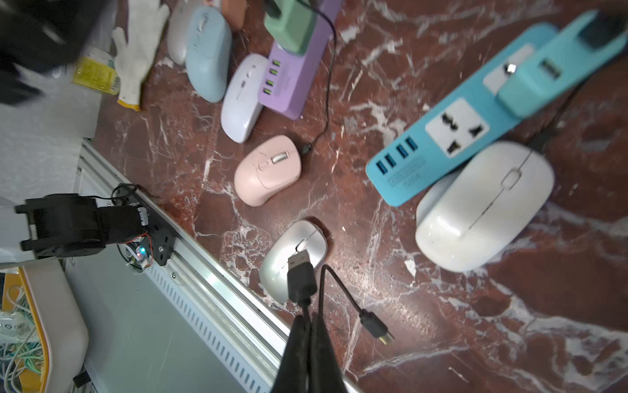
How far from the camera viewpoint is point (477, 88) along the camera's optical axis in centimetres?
17.7

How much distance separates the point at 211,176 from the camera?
0.36 meters

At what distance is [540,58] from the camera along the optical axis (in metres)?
0.13

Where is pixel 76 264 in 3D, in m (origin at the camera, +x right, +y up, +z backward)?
(-0.609, -0.163, -0.583)

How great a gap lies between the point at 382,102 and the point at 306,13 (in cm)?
11.2

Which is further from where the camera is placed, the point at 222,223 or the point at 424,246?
the point at 222,223

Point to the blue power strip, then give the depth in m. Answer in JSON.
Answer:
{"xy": [452, 112], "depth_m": 0.185}

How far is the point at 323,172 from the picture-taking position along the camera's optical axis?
0.887 ft

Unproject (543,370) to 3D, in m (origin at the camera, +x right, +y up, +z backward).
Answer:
(0.200, -0.136, -0.186)

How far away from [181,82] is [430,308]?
0.48 meters

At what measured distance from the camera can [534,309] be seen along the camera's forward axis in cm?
18.8

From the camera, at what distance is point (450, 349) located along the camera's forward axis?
21.6 cm

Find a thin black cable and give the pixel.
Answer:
(374, 324)

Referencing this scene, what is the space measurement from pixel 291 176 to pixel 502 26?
0.23 meters

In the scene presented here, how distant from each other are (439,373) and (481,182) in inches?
7.09

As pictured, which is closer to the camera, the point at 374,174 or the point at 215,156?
the point at 374,174

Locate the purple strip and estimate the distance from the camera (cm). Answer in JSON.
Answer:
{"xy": [298, 78], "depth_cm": 24.9}

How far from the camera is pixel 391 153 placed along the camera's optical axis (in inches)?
8.14

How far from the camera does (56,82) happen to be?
483 mm

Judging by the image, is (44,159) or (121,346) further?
(44,159)
